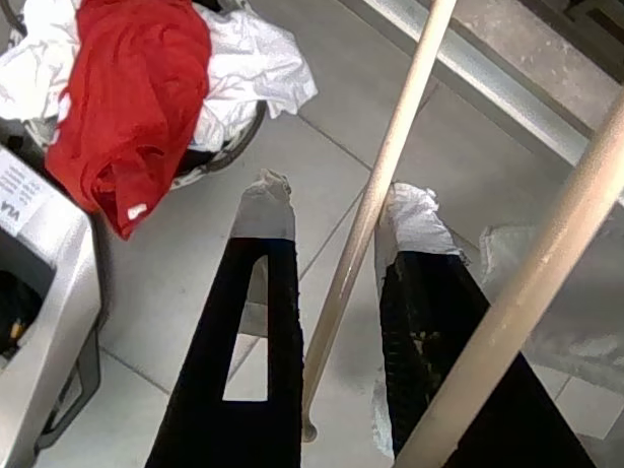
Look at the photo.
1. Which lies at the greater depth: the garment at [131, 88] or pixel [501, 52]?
Pixel [501, 52].
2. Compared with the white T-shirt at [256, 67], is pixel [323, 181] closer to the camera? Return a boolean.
False
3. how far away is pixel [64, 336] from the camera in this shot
Approx. 105.8 centimeters.
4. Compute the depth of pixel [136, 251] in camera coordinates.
Approx. 134.2 centimeters.
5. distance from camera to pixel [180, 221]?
Approx. 135.7 centimeters.
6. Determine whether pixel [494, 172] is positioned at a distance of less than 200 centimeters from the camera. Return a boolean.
True
